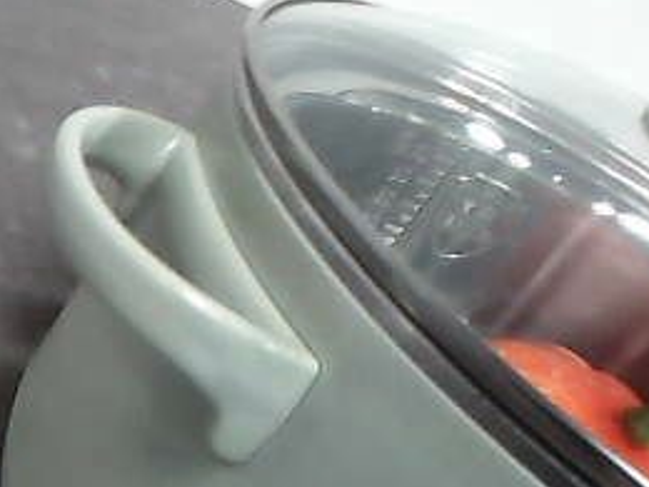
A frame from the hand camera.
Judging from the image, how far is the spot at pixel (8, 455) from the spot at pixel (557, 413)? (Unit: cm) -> 14.6
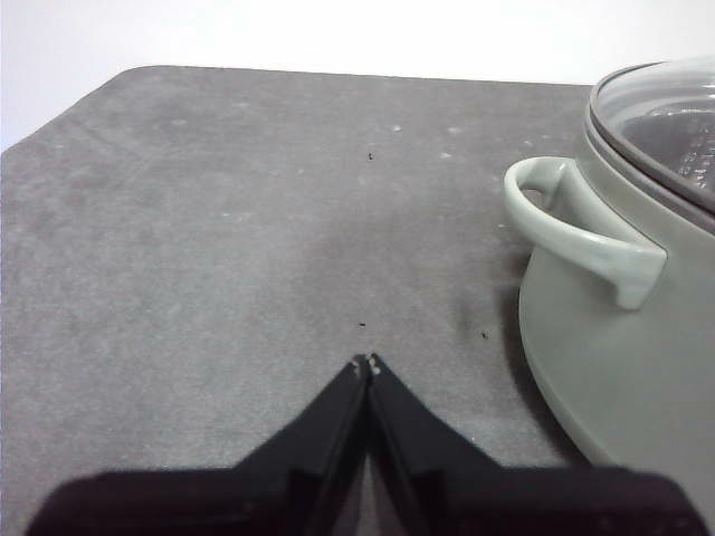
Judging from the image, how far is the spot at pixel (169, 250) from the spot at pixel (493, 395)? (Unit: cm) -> 23.7
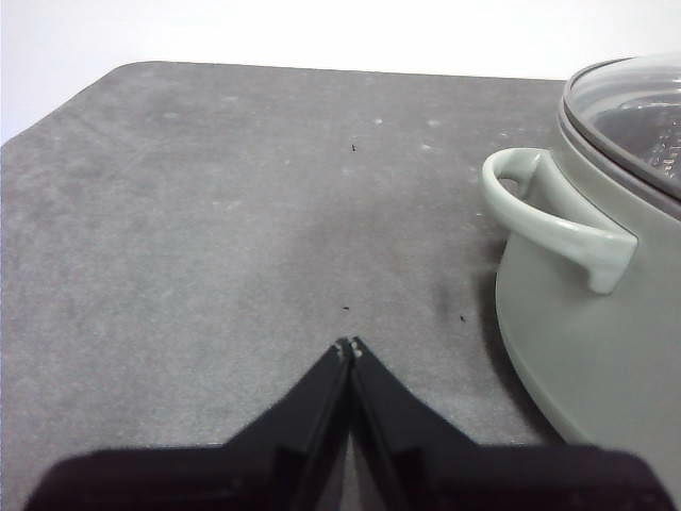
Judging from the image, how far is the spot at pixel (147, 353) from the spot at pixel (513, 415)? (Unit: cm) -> 19.7
